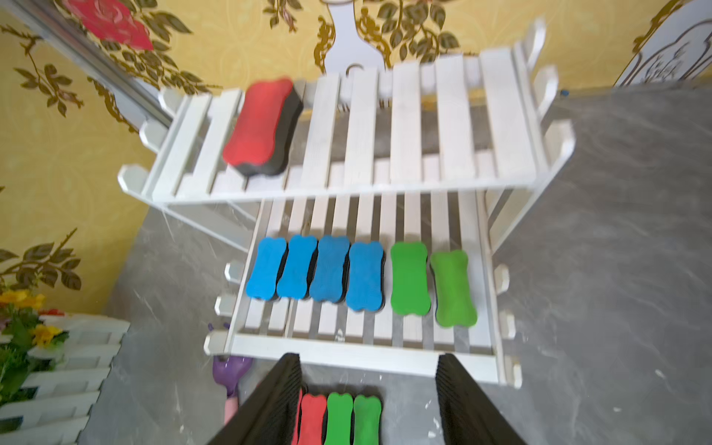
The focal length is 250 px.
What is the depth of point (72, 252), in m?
0.510
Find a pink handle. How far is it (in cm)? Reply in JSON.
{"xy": [231, 404], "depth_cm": 38.3}
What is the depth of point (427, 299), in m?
0.247
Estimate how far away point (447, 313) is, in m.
0.239
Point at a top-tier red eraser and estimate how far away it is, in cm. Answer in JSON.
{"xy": [256, 152], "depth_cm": 16.6}
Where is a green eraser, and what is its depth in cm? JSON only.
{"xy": [456, 311], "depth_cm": 23.7}
